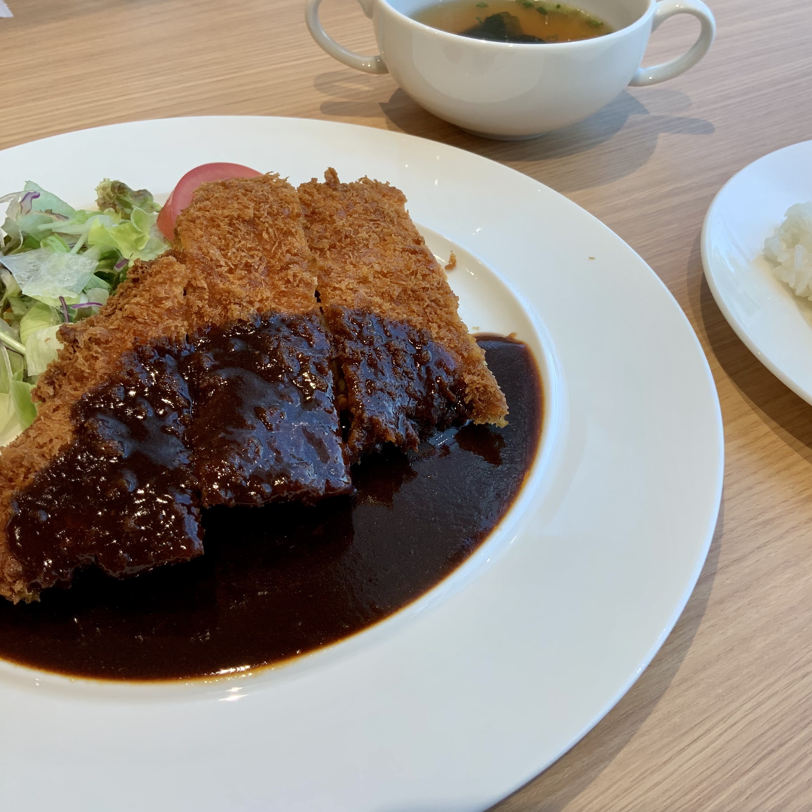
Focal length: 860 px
Prompt: Looking at this photo, what's the depth of the red tomato slice? (in centimeters)
Response: 35.0

Prompt: Which one is closer to the lens, the lettuce leaf at (50, 272) or the fried chicken cutlet at (166, 408), in this image?
Response: fried chicken cutlet

